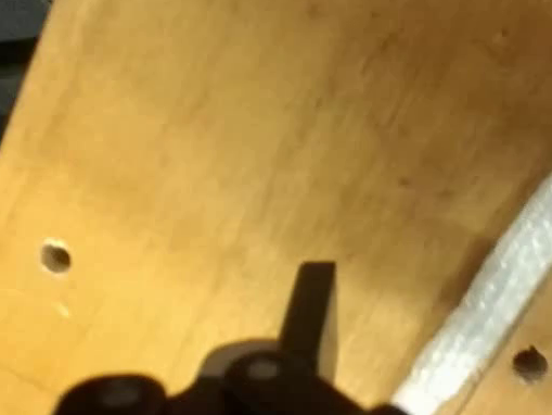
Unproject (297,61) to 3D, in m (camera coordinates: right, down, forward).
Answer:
(0.006, -0.036, 0.195)

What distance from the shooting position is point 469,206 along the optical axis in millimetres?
195

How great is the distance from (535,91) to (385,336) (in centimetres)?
7.6

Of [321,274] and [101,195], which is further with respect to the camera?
[101,195]

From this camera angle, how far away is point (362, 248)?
0.206 meters

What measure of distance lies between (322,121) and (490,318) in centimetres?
6.4

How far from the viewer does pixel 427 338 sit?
0.210 m

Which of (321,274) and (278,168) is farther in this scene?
(278,168)

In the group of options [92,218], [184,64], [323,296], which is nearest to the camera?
[323,296]

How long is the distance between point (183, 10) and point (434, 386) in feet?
0.371

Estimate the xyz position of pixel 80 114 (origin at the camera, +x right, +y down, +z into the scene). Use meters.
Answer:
(-0.050, -0.024, 0.216)

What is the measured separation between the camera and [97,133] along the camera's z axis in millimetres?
217

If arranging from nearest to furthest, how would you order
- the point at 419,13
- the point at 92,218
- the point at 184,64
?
the point at 419,13 → the point at 184,64 → the point at 92,218

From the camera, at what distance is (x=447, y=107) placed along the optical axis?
0.188 m

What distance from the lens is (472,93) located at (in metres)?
0.186

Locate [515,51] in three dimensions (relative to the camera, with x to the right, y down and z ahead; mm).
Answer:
(56, -37, 180)

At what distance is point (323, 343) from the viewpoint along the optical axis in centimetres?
13.0

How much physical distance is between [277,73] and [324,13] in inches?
0.76

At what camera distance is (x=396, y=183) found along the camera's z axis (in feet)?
0.649

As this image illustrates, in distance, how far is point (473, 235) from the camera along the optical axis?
19.7 centimetres

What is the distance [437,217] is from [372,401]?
0.187 ft

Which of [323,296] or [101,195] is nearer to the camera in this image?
[323,296]
